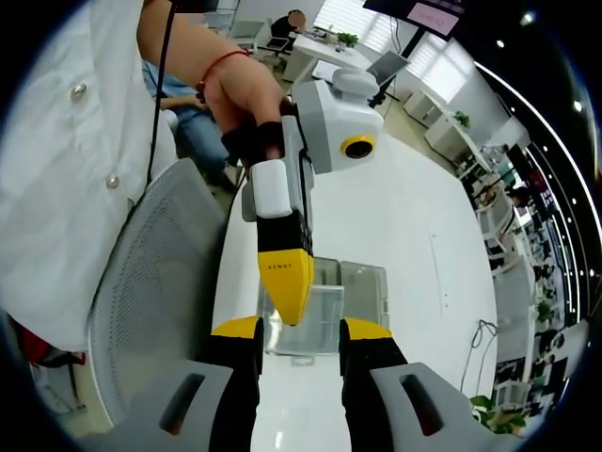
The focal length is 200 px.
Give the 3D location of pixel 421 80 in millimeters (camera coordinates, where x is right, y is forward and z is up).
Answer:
(2905, 3100, 3626)

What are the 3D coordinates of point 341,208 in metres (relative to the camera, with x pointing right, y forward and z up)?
(0.093, 0.453, 0.051)

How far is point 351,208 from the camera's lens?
18.25 inches

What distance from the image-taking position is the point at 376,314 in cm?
34.0

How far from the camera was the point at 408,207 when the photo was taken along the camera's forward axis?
1.827 ft

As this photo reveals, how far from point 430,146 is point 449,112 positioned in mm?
1178

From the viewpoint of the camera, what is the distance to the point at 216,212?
318 millimetres

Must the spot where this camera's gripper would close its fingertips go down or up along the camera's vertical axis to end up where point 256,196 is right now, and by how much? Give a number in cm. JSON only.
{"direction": "up", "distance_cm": 8.1}

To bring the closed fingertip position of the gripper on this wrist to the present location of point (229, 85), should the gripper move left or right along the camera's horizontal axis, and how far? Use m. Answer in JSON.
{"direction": "left", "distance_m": 0.062}

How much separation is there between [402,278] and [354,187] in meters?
0.260

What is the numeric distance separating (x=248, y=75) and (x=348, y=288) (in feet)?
1.113

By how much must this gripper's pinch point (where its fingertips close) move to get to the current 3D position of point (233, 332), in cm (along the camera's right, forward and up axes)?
(-3.6, -4.4, 1.3)

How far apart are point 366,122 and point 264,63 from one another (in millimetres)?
3577

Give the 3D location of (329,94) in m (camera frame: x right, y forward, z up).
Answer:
(0.020, 0.117, 0.097)

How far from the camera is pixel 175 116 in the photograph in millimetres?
645

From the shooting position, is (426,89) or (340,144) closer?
(340,144)

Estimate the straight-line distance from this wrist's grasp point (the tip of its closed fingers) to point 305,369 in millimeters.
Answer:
227

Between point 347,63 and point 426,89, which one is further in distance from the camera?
point 426,89

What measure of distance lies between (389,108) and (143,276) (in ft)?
14.300

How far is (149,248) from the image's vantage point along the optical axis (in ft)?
0.623

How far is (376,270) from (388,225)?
16.3cm

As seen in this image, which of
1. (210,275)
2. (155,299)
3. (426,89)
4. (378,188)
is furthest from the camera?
(426,89)

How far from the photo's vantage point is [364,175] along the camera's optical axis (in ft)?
1.779

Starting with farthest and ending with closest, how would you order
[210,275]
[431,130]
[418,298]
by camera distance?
[431,130] → [418,298] → [210,275]

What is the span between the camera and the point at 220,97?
131mm

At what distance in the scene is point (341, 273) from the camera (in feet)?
1.124

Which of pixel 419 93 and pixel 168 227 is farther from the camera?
pixel 419 93
